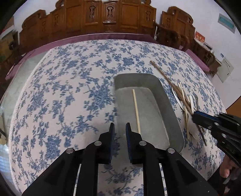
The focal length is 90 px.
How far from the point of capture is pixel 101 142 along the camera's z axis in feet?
0.265

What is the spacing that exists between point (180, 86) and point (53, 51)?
677 millimetres

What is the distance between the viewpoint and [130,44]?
0.452 m

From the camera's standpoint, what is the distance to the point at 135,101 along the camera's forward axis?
246 millimetres

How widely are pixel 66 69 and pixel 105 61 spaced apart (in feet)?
0.522

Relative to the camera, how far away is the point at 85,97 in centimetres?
24.1

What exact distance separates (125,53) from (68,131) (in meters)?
0.386

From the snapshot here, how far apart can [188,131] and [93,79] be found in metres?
0.337

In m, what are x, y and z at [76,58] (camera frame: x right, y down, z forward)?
(-0.193, -0.194, 0.342)

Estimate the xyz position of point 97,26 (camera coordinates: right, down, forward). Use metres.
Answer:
(-0.280, -0.916, 0.807)

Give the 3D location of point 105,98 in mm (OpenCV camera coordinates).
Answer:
(-40, -11, 245)

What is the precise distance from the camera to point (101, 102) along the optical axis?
238mm

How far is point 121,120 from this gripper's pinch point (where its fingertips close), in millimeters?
85

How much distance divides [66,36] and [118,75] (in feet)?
3.876

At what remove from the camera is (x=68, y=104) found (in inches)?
8.85

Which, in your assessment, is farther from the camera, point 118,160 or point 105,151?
point 118,160

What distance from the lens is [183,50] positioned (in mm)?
645

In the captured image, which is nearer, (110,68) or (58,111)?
(58,111)

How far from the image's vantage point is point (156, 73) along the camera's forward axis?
32.8cm

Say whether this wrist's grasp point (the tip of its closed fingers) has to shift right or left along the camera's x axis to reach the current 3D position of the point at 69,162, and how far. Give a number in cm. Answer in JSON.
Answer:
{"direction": "left", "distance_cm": 3.9}

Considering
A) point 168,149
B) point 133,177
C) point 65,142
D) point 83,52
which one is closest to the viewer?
point 168,149

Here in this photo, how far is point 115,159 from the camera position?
168 millimetres

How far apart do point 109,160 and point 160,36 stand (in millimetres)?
1185

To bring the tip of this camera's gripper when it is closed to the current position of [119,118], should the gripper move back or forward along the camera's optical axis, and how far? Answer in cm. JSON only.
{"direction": "forward", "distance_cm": 8.7}

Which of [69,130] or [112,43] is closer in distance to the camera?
[69,130]

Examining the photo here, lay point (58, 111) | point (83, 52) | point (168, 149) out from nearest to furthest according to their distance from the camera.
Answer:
point (168, 149) → point (58, 111) → point (83, 52)

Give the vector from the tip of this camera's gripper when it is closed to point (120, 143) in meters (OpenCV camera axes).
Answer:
(0.000, 0.054, 0.057)
